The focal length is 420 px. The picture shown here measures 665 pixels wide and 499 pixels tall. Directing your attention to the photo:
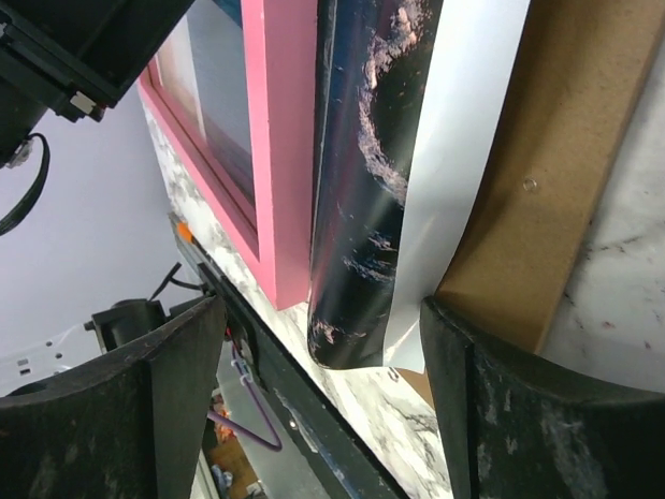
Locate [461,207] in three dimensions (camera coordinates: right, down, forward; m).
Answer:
(0.034, -0.011, 0.110)

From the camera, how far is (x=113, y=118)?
64.2cm

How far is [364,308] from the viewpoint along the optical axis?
0.141m

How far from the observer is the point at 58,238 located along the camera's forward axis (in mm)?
662

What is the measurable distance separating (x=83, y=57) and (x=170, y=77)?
0.216m

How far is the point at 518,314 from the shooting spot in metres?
0.117

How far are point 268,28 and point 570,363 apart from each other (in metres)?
0.141

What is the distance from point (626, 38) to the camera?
75 millimetres

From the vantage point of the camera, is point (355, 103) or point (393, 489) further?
point (393, 489)

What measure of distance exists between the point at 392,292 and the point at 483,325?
3.0 cm

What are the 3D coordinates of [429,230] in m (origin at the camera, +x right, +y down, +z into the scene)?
(0.027, -0.005, 0.116)

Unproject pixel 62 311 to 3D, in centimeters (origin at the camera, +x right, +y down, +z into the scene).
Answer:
(-45.3, 10.5, 70.5)

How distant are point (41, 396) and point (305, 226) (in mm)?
150

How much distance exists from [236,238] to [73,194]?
20.36 inches

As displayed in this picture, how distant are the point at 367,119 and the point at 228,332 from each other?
17.54 inches

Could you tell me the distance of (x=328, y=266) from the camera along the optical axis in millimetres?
146

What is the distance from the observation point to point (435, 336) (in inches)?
4.93

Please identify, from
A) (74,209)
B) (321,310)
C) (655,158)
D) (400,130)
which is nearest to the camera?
(655,158)

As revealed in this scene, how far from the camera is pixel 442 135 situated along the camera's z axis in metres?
0.098

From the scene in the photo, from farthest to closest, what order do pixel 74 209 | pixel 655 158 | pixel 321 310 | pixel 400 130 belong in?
pixel 74 209, pixel 321 310, pixel 400 130, pixel 655 158

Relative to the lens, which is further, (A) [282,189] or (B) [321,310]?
(A) [282,189]

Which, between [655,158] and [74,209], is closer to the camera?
[655,158]

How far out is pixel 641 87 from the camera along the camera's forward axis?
7.7 cm
